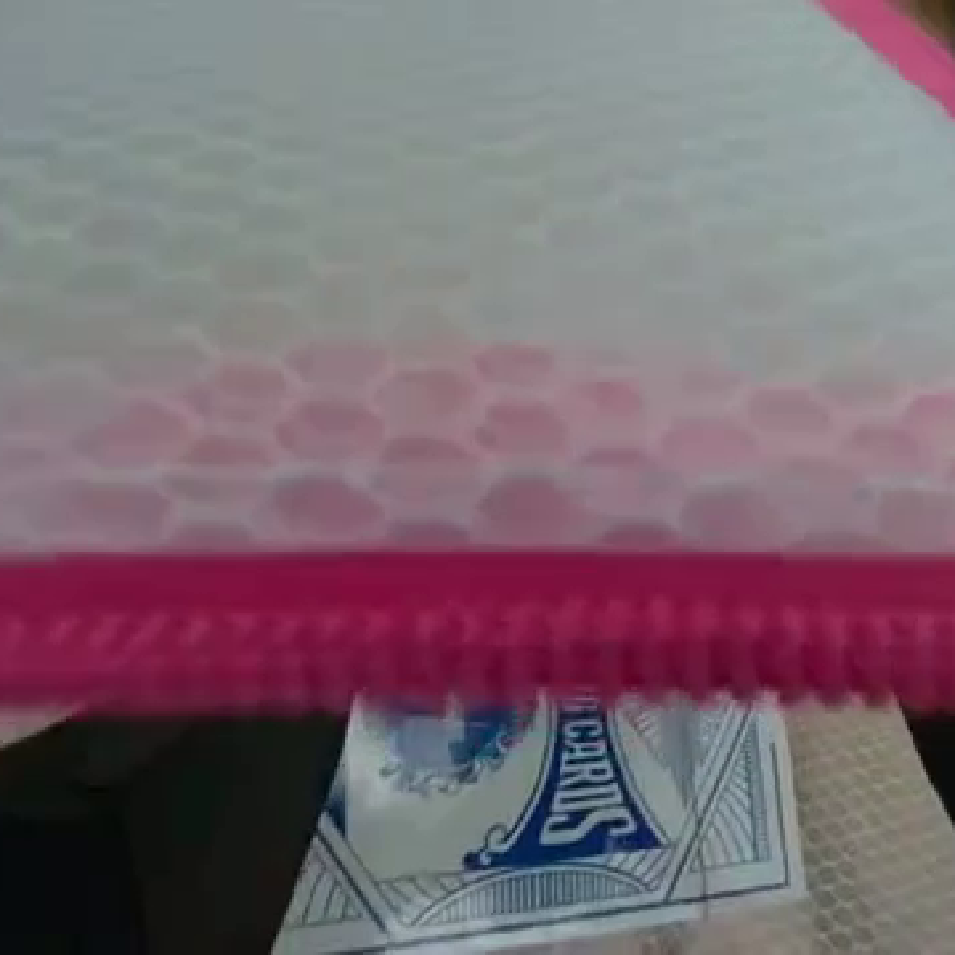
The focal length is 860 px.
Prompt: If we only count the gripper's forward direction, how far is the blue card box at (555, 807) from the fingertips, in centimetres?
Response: 2.1 centimetres.

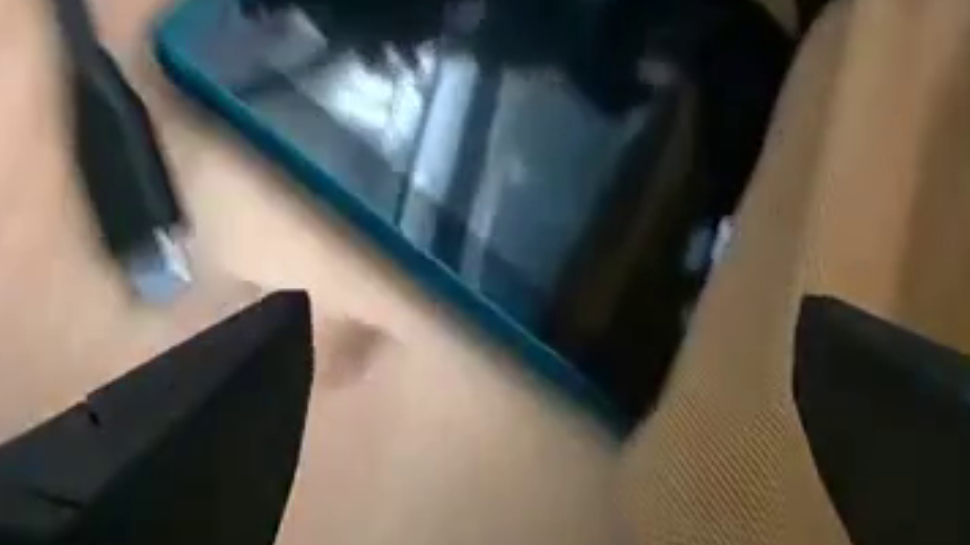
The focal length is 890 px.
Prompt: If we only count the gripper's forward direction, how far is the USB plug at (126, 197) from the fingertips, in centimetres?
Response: 2.9 centimetres.

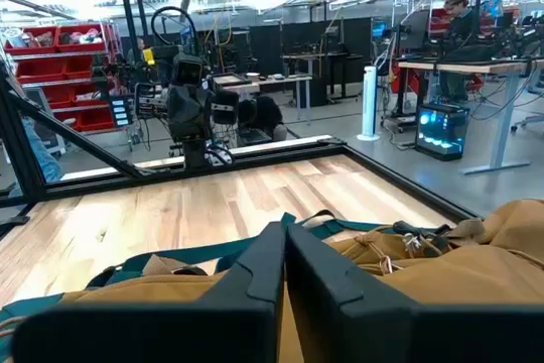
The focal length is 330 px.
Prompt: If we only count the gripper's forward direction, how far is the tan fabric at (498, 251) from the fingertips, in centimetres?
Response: 11.7 centimetres.

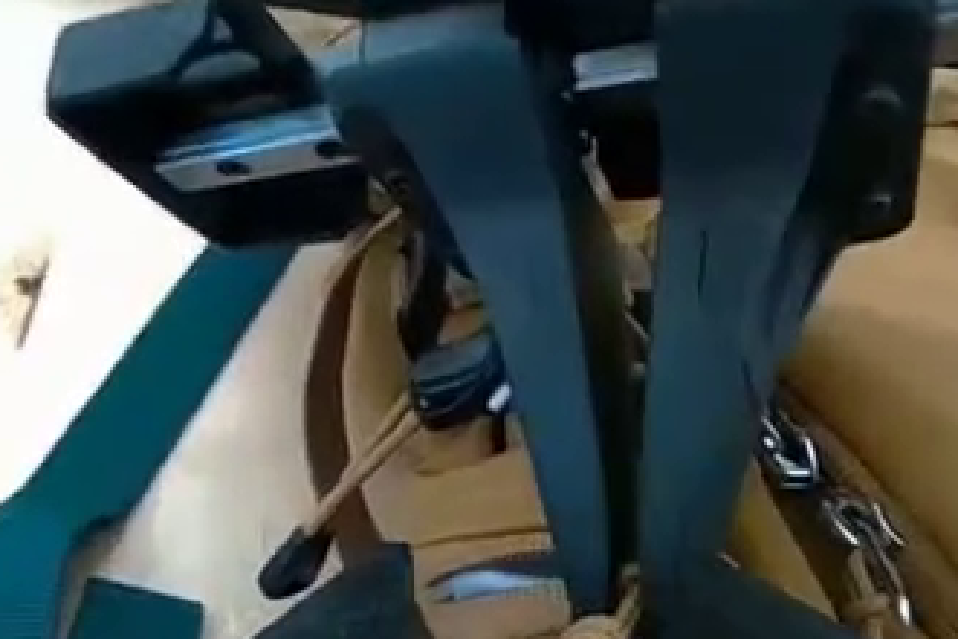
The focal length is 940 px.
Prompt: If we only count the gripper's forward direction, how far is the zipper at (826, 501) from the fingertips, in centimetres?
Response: 5.0 centimetres.

